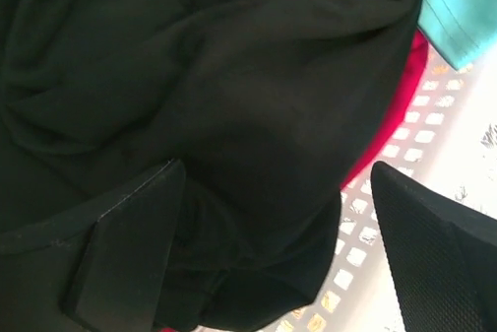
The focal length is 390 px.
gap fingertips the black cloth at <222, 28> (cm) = 6
